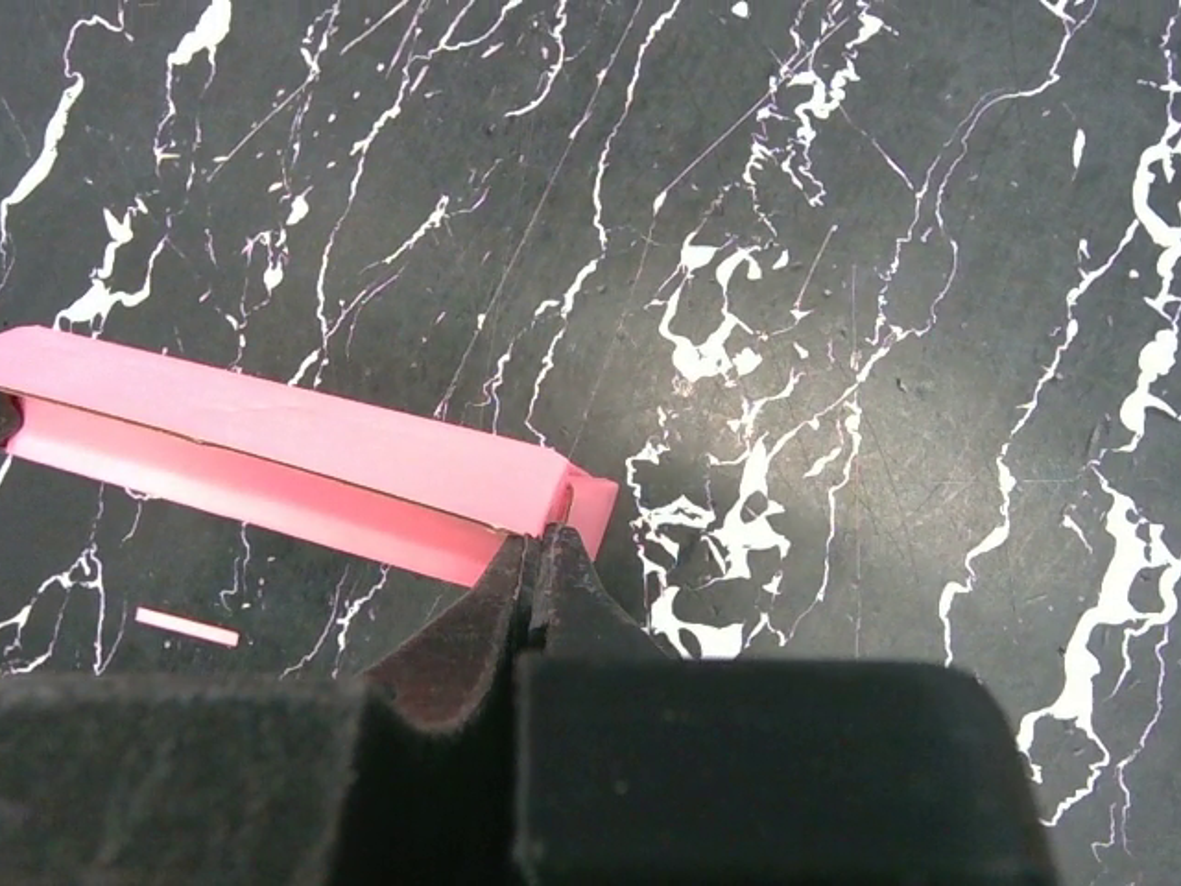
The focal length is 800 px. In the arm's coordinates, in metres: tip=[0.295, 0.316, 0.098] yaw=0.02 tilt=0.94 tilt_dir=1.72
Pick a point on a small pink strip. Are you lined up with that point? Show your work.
Small pink strip: at (148, 617)
Spot straight below the gripper: (600, 528)
Offset right in the picture ~ -0.145 m
Offset up in the picture ~ -0.029 m
Picture right, in the arm's axes = (cos(yaw), sin(yaw)) = (cos(0.02), sin(0.02)) = (1.000, 0.020)
Picture up, in the arm's axes = (-sin(yaw), cos(yaw)) = (-0.020, 1.000)
Move = offset right * picture right + offset up * picture up = -0.145 * (1.000, 0.020) + (-0.029) * (-0.020, 1.000) = (-0.144, -0.032) m
New position = tip + move = (0.295, 0.316) + (-0.144, -0.032) = (0.151, 0.284) m
Length of the move = sqrt((-0.144)**2 + (-0.032)**2) = 0.148 m
Lined up (within 0.02 m)? 0.148 >= 0.02, so no
